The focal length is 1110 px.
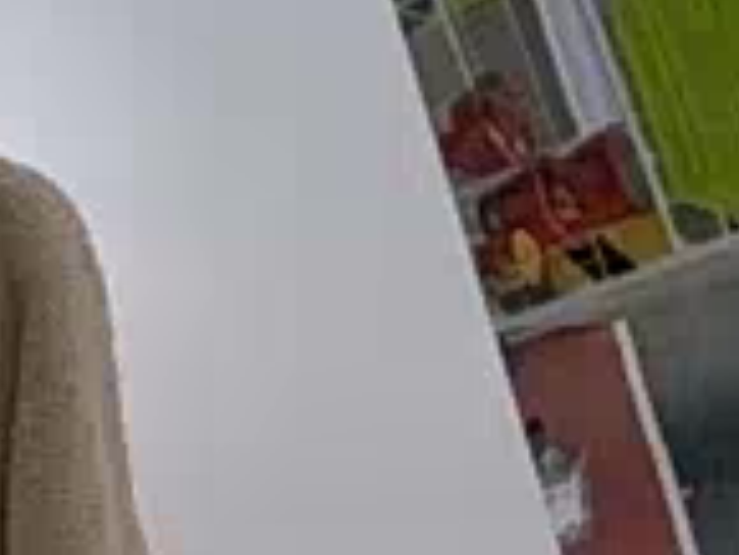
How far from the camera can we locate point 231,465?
37.9cm

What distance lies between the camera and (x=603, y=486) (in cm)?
274.1

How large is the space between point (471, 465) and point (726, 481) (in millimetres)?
3185

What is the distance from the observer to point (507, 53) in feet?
7.574

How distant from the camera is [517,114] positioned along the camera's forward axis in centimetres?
165.3

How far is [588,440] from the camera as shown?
2.755m

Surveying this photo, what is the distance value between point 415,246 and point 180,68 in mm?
158

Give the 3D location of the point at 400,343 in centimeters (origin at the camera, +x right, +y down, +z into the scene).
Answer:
(1.1, 3.0, 50.1)

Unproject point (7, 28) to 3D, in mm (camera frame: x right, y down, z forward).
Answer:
(-121, -84, 365)

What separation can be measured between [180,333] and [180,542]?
0.247ft

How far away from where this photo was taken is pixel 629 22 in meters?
1.541

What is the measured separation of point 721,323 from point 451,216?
3590 mm

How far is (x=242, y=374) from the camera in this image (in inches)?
15.77

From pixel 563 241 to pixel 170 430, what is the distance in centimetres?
130.7

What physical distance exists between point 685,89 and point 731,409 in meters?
2.481

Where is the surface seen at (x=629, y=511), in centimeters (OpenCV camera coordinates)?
(61.5, 57.6, 280.0)

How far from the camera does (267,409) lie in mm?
406

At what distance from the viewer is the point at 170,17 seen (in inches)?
17.54
